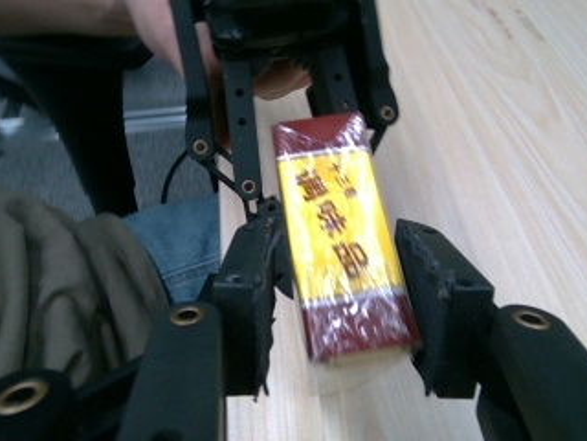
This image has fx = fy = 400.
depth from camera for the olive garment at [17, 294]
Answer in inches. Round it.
10 in
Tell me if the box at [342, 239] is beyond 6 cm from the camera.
yes
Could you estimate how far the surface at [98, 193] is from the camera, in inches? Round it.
19 in
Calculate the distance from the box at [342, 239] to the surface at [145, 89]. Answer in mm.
1365 mm
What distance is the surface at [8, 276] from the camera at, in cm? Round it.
25 cm
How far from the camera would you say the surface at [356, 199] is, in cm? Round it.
9 cm
